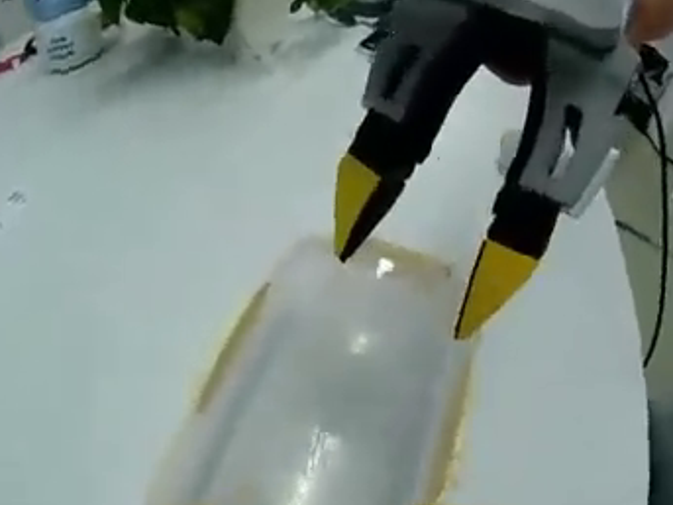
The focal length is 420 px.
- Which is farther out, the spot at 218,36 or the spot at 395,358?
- the spot at 218,36
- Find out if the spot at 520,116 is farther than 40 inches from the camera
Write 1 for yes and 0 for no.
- 0
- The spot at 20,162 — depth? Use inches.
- 14 inches
